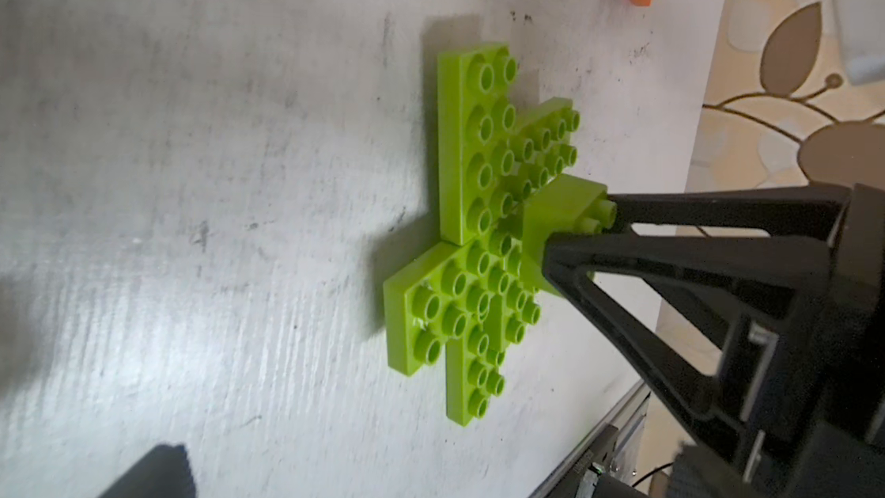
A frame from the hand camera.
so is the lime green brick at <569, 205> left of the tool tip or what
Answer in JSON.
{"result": false}
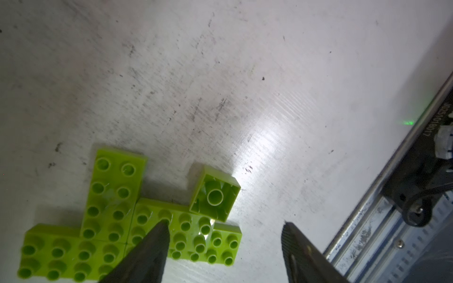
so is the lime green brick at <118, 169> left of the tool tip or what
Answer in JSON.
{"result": true}
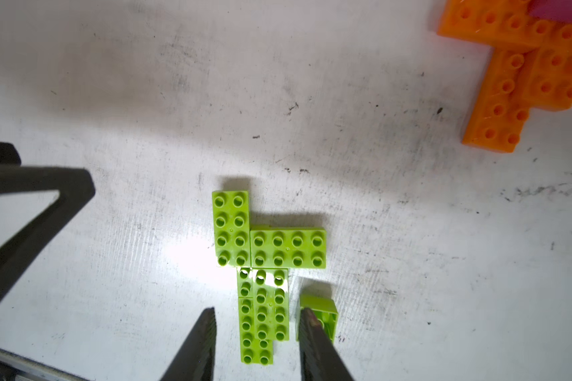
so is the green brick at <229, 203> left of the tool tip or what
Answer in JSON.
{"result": true}
